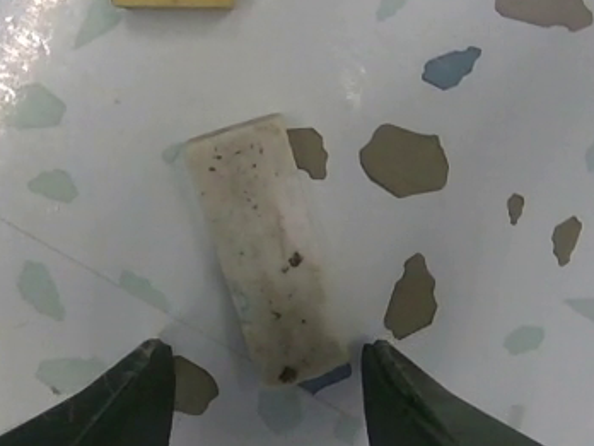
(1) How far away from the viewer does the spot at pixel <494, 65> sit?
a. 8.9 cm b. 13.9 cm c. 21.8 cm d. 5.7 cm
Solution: b
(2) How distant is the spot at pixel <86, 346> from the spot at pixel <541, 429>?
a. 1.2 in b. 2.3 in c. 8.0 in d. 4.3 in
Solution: d
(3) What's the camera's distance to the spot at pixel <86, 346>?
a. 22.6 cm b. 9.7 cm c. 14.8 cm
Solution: c
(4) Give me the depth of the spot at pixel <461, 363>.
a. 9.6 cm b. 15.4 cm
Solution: b
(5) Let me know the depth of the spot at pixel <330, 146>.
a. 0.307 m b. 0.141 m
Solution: b
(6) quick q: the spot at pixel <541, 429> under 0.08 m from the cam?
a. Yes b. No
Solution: b
